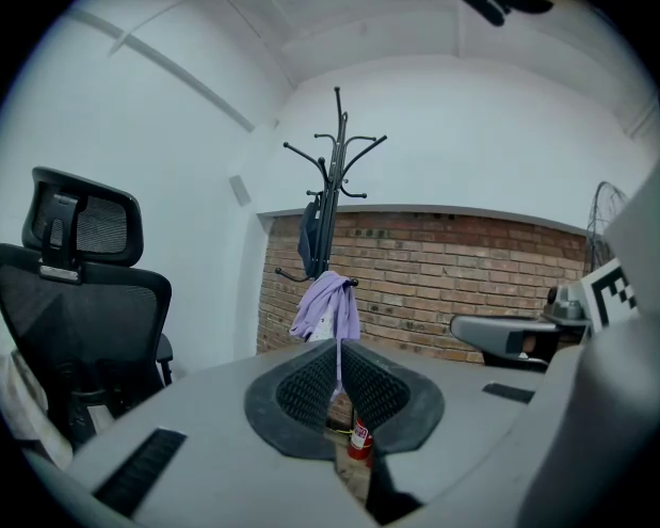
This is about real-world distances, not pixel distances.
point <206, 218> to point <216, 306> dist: 60.3 centimetres
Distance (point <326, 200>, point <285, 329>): 91.7 centimetres
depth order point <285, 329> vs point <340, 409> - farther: Point <285, 329>
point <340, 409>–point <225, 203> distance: 155.5 centimetres
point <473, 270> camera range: 62.4 centimetres
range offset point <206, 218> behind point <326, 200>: 37.7 centimetres
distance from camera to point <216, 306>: 97.3 centimetres
